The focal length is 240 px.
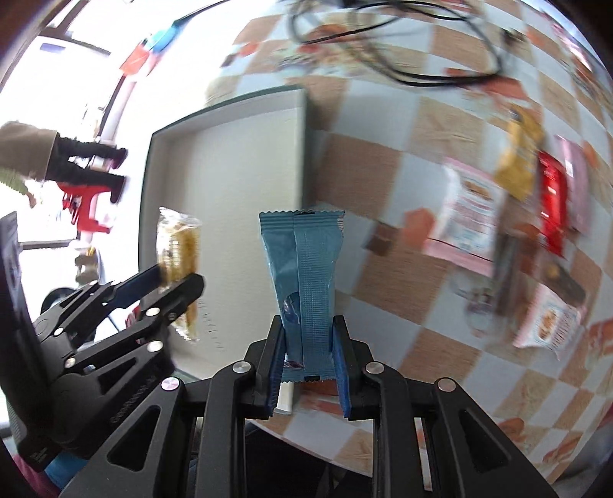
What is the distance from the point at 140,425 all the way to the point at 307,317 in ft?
0.272

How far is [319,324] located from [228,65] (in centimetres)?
46.0

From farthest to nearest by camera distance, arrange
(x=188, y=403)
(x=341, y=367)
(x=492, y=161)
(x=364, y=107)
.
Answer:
(x=364, y=107), (x=492, y=161), (x=341, y=367), (x=188, y=403)

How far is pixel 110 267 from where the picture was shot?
1358mm

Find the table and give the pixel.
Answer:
(383, 184)

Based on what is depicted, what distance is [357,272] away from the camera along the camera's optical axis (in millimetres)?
249

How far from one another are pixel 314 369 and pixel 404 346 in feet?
0.537

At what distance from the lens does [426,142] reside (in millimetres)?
207

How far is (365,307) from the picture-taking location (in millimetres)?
246

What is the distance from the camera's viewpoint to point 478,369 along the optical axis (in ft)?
0.660

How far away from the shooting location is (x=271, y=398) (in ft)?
0.229

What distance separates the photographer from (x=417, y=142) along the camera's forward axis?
0.211m

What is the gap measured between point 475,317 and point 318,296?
205mm

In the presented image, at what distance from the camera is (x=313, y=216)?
100 millimetres

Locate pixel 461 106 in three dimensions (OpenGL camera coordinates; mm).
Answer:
(172, 175, -184)

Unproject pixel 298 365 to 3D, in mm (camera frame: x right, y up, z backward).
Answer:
(-5, -51, -109)

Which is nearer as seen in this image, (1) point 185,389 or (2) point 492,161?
(1) point 185,389

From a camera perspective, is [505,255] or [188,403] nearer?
[188,403]

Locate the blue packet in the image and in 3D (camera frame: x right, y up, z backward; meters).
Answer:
(303, 264), at (-0.002, -0.002, -0.103)
